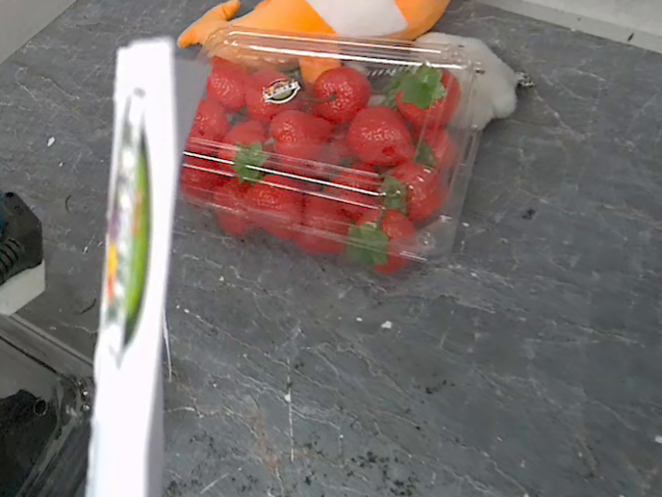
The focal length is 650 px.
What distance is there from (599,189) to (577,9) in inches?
7.58

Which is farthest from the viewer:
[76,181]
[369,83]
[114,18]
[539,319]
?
[114,18]

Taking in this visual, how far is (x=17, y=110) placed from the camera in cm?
59.3

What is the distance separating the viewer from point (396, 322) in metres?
0.461

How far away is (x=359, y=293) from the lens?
18.61 inches

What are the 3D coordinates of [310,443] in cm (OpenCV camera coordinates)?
(-1.7, 10.7, 41.8)

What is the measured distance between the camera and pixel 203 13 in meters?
0.657

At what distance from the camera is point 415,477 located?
1.347ft

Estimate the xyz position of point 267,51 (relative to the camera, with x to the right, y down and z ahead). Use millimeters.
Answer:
(-49, -145, 517)

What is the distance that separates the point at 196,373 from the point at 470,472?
0.161 metres

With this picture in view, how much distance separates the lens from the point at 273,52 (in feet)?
1.695

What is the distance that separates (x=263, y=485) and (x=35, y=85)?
0.436 m

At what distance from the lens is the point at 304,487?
0.405 metres

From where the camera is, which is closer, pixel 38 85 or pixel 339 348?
pixel 339 348

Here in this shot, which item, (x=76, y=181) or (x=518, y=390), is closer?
(x=518, y=390)

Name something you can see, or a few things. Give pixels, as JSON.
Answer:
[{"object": "white sticker sheet", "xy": [134, 287]}]

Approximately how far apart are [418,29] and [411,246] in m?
0.194

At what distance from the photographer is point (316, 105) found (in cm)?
48.6
